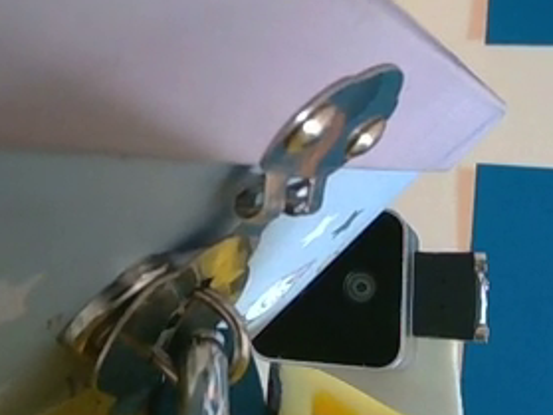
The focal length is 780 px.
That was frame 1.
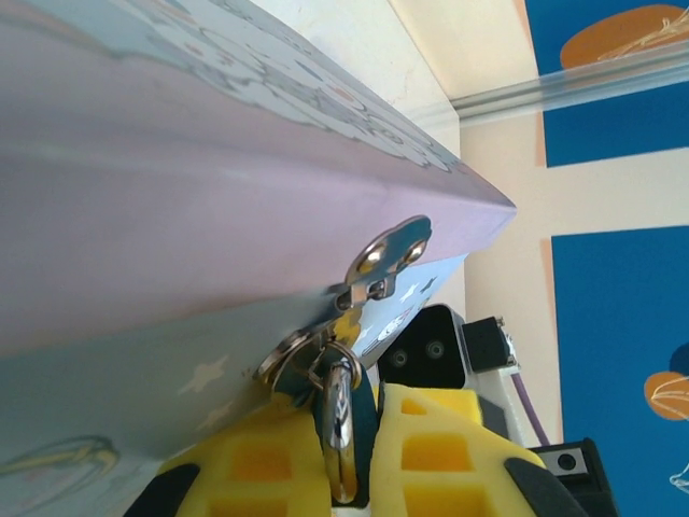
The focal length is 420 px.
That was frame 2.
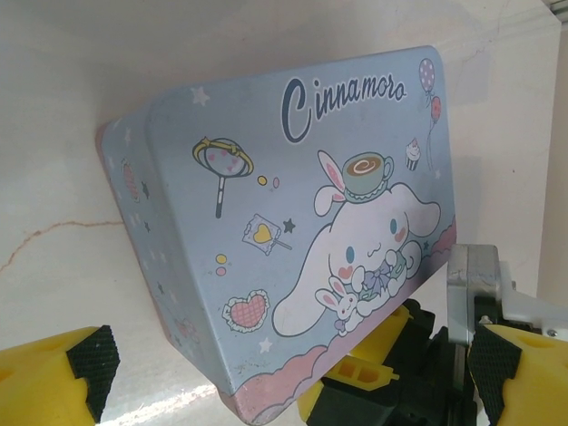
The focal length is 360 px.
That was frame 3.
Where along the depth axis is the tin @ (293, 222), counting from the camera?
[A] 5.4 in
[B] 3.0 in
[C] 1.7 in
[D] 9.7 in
A
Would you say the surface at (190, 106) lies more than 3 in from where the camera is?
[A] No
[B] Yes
B
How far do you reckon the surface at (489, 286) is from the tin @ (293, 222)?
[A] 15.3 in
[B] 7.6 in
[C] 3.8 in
C
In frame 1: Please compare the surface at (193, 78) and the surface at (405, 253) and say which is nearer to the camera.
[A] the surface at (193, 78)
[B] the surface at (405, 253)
A
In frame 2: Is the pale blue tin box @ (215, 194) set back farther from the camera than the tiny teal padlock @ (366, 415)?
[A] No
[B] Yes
A
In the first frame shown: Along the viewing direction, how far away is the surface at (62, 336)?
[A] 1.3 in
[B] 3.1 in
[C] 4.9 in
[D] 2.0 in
B
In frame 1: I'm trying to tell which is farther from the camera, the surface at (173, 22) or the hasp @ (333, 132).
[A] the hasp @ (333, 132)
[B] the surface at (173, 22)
A
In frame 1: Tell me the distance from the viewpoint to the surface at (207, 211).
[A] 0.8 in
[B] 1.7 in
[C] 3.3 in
C
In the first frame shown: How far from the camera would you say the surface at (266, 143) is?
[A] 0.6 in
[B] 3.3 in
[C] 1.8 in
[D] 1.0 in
B
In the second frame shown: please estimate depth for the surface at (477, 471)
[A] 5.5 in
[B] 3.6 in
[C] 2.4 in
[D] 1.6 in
C
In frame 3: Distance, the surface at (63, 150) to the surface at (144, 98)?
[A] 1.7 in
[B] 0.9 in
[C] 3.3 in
A
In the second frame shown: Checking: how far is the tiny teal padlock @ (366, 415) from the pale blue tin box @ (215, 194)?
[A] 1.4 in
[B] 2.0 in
B
